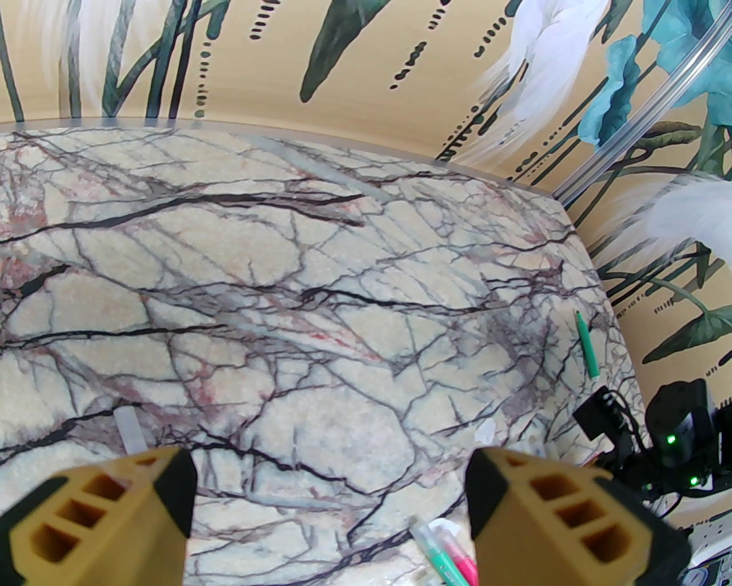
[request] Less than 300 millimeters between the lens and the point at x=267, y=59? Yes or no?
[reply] No
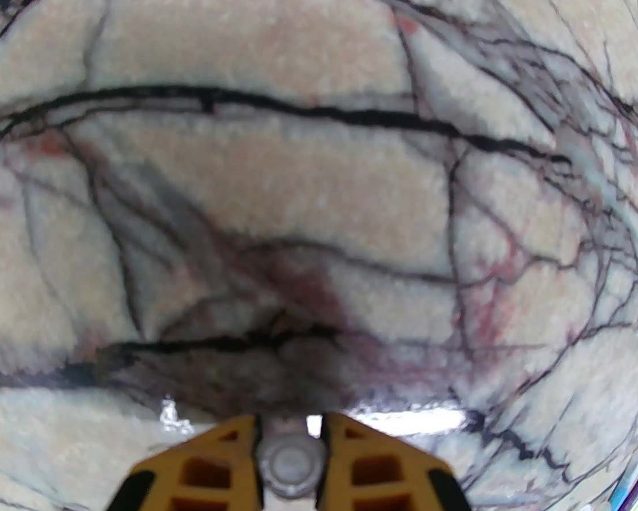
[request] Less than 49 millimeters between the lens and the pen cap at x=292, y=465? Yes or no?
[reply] No
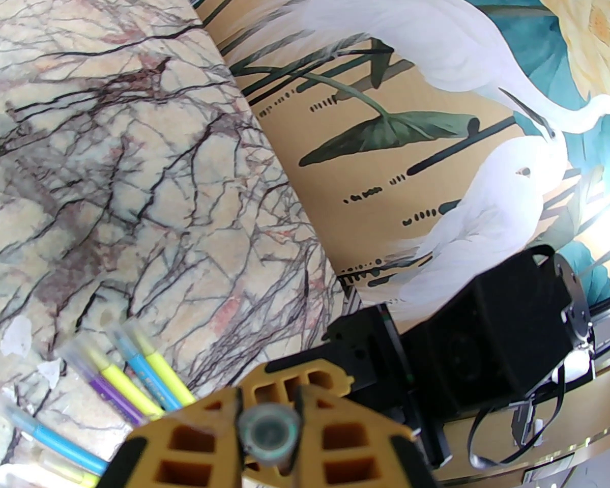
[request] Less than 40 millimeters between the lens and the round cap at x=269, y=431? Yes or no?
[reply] No
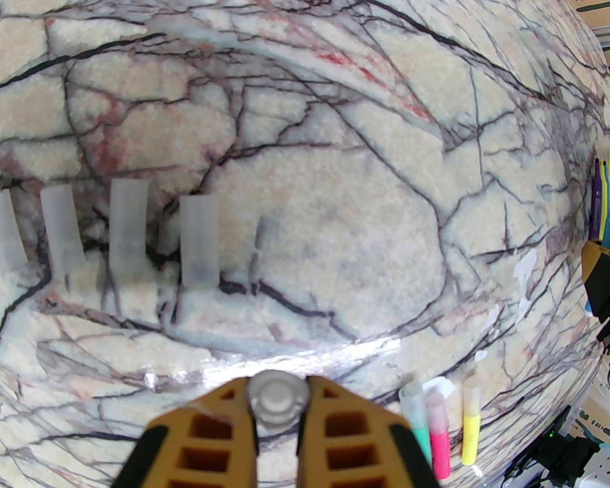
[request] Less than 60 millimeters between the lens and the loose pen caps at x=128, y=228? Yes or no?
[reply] No
